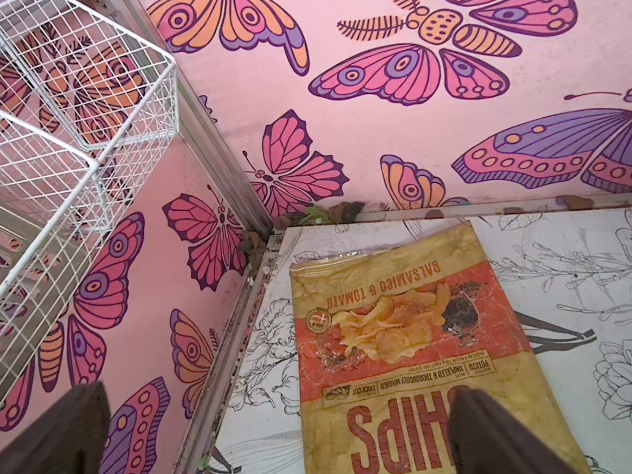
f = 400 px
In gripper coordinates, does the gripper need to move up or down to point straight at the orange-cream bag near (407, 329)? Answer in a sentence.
Shift down.

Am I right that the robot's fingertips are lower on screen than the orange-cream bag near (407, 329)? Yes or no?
Yes.

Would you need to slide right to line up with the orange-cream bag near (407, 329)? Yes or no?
yes

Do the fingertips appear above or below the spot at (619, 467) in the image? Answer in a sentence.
In the image, the fingertips are above the spot at (619, 467).

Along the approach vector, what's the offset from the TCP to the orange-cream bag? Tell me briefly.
23.2cm forward.

